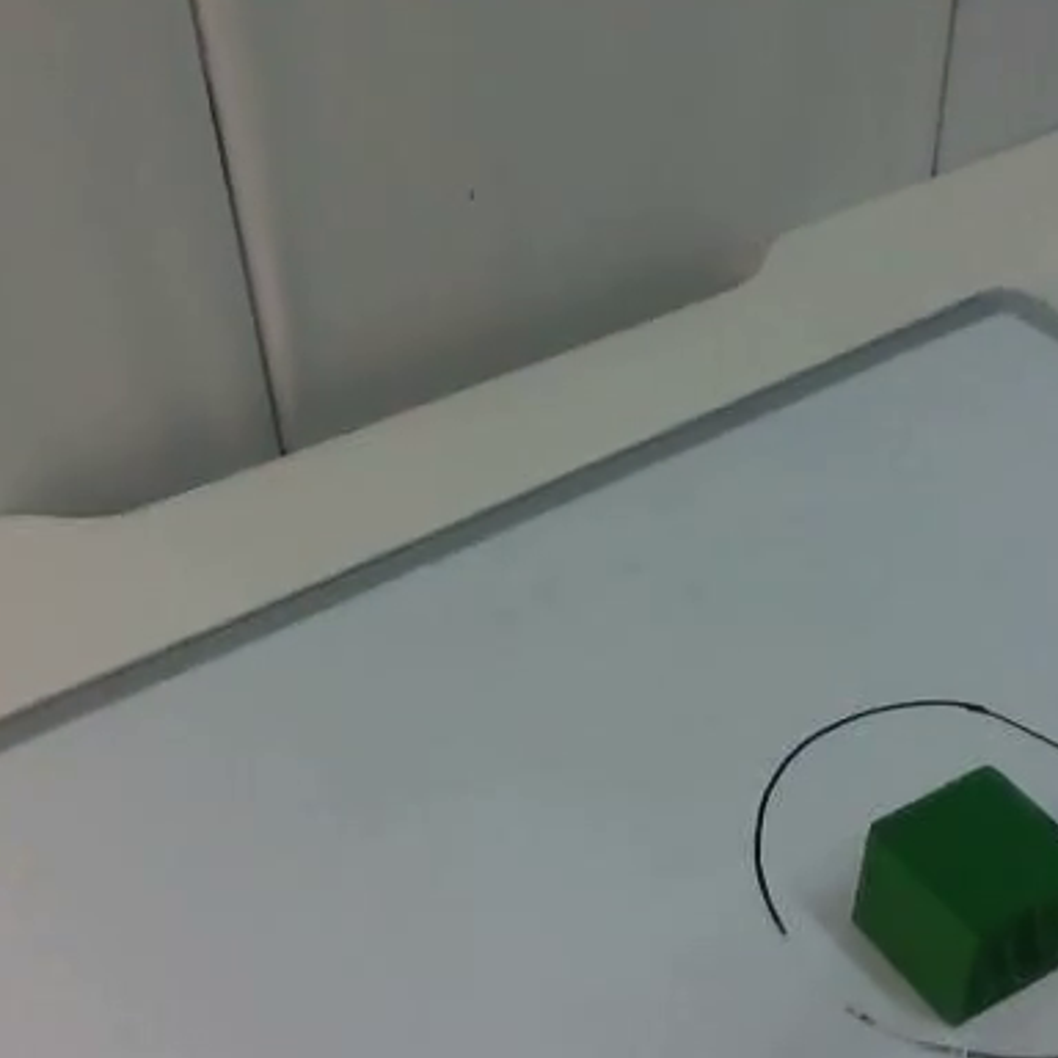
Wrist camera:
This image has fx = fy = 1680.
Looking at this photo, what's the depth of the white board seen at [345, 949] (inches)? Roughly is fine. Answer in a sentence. The camera is separated from the white board seen at [345, 949] by 21 in.
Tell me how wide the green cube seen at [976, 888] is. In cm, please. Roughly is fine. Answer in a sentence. The real width of the green cube seen at [976, 888] is roughly 7 cm.
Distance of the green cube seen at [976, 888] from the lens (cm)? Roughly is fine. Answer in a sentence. The distance between the lens and the green cube seen at [976, 888] is 49 cm.
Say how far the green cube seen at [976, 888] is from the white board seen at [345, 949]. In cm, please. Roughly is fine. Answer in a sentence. The real-world distance between the green cube seen at [976, 888] and the white board seen at [345, 949] is approximately 20 cm.
